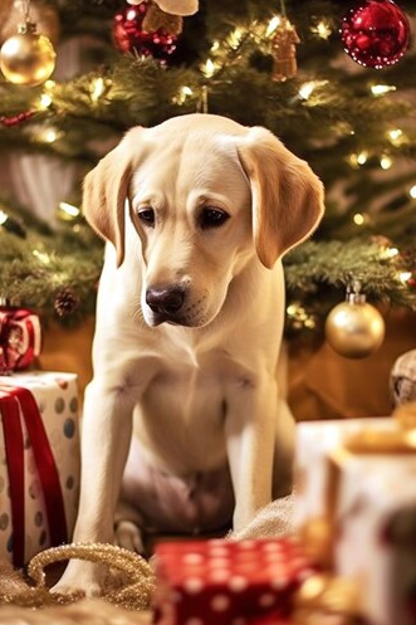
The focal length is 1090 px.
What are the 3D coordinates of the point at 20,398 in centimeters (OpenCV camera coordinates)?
(-36, 16, 210)

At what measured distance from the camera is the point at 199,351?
201 cm

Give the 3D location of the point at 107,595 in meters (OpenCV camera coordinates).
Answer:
(-0.17, 0.49, 1.88)

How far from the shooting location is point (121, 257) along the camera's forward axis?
1.98 metres

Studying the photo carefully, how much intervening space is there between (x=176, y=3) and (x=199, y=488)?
0.97 meters

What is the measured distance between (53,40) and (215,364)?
3.83 feet

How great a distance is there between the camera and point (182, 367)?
2040 millimetres

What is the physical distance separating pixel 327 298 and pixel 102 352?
668 millimetres

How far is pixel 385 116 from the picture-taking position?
257 cm

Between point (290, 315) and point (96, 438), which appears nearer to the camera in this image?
point (96, 438)

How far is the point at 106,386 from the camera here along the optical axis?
2.06 m

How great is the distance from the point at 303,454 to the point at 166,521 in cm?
128

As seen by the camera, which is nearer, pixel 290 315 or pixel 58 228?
pixel 290 315

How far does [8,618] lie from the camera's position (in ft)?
3.88

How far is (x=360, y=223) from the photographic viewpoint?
2.81 meters

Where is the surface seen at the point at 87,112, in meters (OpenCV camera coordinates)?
(-0.27, -0.44, 2.42)

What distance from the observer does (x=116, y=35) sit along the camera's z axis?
242 cm

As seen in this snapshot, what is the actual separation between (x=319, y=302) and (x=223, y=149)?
0.69 m

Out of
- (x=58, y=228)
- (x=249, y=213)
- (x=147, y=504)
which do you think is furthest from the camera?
(x=58, y=228)

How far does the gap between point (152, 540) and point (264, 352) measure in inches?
19.6

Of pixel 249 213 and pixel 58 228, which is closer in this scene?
pixel 249 213

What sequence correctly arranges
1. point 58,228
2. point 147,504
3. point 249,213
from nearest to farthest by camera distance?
point 249,213 < point 147,504 < point 58,228

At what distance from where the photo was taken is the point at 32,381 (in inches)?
86.9
